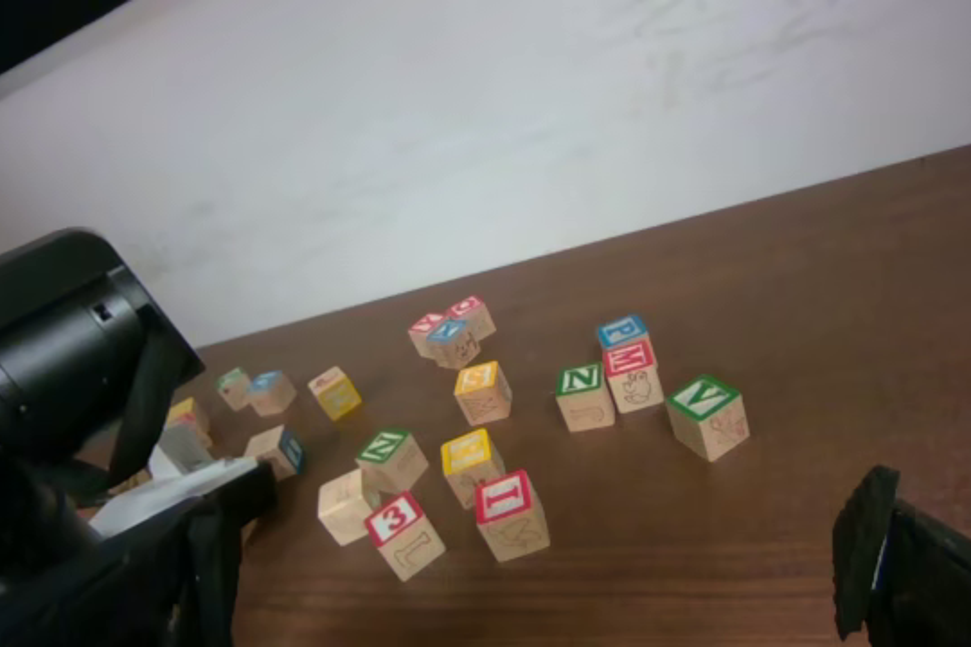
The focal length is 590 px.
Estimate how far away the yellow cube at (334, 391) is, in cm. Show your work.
True size: about 3.9 cm
Opposite edges: (323, 375), (348, 412)
Size in the image = sqrt((348 - 323)^2 + (412 - 375)^2) = 45 px
Distance from the camera = focal length * true size / size in the image = 590 * 3.9 / 45 = 51.1 cm
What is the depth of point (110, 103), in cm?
65.1
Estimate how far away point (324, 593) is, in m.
0.336
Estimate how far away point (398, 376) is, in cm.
53.2
